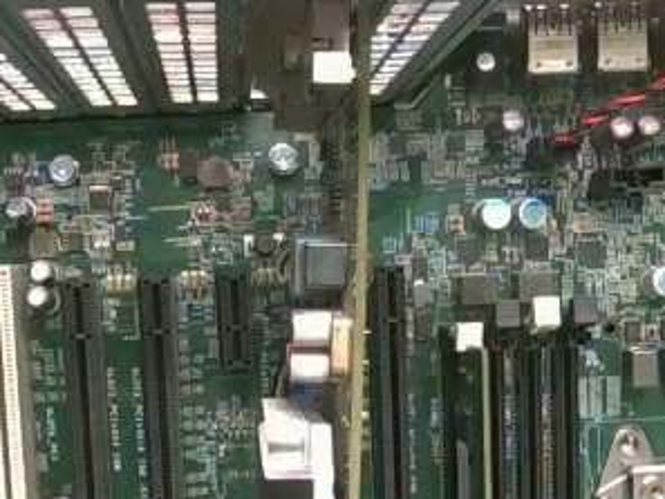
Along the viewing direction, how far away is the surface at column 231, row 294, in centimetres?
About 22.6 cm from the camera.

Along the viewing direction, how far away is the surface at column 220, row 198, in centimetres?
About 23.9 cm from the camera.

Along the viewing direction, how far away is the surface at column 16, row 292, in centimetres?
About 22.1 cm from the camera.

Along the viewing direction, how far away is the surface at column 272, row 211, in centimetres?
About 24.1 cm from the camera.

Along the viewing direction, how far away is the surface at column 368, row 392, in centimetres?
About 23.9 cm from the camera.

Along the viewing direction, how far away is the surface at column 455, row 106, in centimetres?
About 24.7 cm from the camera.

